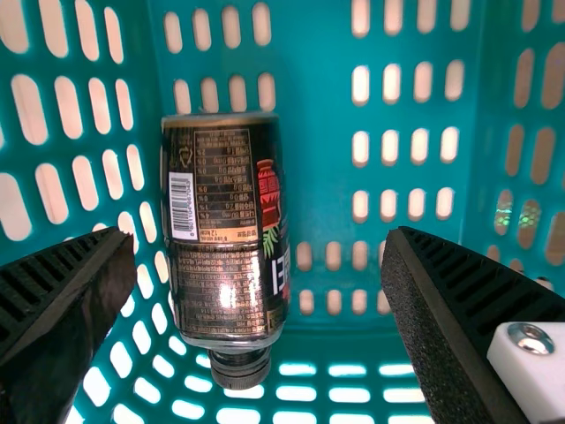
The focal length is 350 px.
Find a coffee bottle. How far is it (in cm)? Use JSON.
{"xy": [225, 283], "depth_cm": 17.5}
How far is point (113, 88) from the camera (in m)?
0.17
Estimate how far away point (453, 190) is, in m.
0.21
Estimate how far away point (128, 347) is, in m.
0.19
